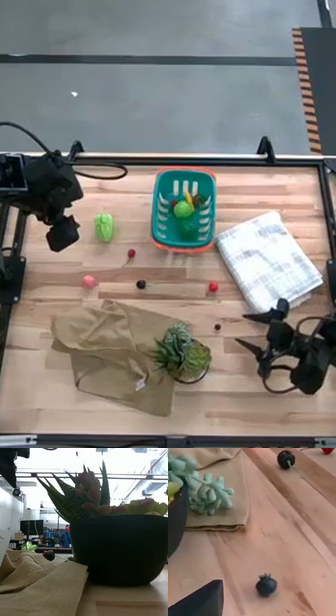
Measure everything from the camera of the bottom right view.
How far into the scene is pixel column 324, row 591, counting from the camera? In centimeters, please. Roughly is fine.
18cm

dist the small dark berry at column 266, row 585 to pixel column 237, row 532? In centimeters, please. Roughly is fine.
8cm

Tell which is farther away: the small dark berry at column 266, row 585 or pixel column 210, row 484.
Pixel column 210, row 484

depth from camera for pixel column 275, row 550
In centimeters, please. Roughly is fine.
21cm

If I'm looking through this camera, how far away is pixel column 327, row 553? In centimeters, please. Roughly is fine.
21cm

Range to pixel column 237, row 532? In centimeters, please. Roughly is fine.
24cm

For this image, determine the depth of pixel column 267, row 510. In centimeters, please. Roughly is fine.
26cm

